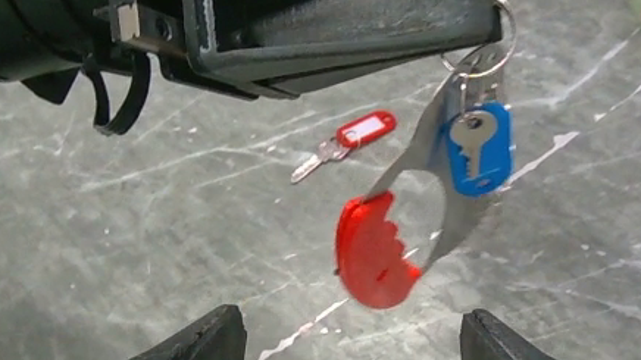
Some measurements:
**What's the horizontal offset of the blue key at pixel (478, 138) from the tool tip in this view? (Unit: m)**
About 0.034m right, I think.

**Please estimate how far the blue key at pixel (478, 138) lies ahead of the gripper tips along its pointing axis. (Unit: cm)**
It's 5.2cm.

